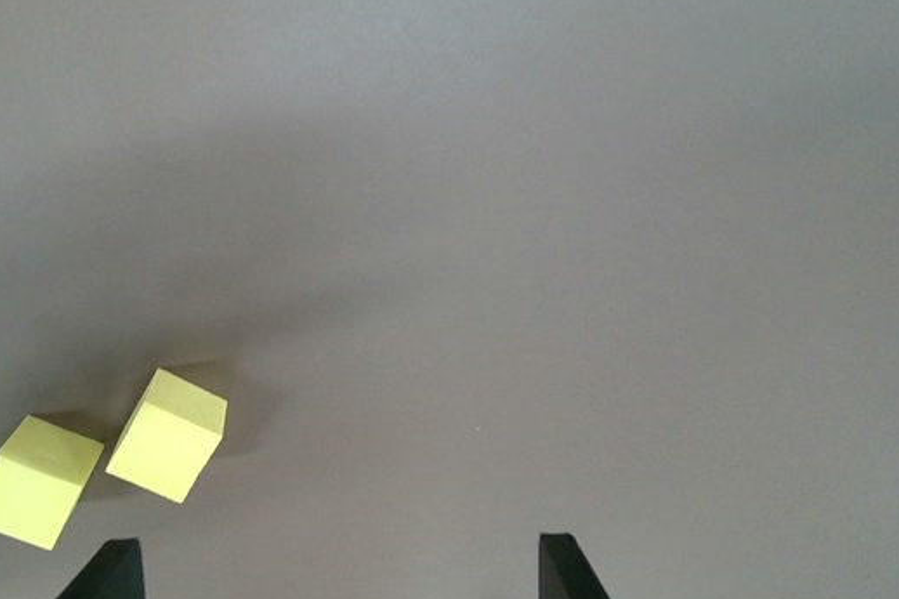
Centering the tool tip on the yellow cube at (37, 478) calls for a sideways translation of 23.2 cm to the left.
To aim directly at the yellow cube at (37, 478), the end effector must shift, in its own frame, down.
